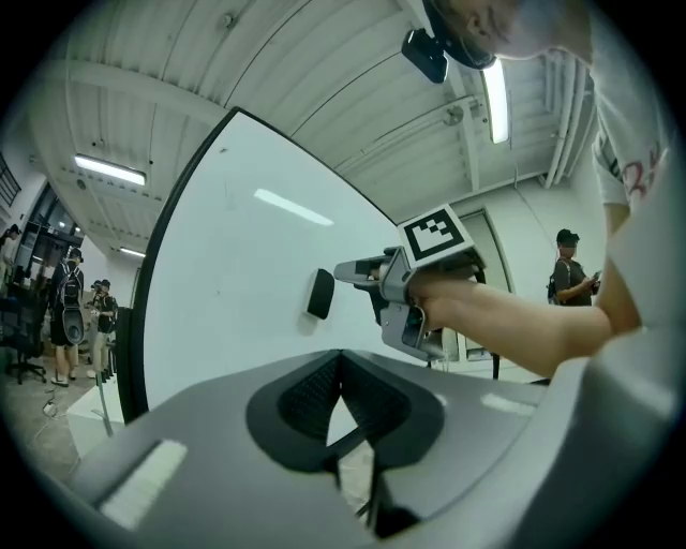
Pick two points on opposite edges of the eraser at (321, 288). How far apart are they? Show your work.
Actual span ≈ 10.7 cm
Opposite edges: (316, 316), (325, 270)
Span in pixels = sqrt((325 - 316)^2 + (316 - 270)^2) = 47 px
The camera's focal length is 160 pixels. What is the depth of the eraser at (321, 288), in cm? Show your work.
Depth = focal length * actual span / span in pixels = 160 * 10.7 / 47 = 36.4 cm
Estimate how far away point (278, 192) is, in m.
0.34
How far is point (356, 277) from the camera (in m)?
0.22
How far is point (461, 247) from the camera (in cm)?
12.9
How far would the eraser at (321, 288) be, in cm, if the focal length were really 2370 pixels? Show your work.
Depth = focal length * actual span / span in pixels = 2370 * 10.7 / 47 = 539.6 cm
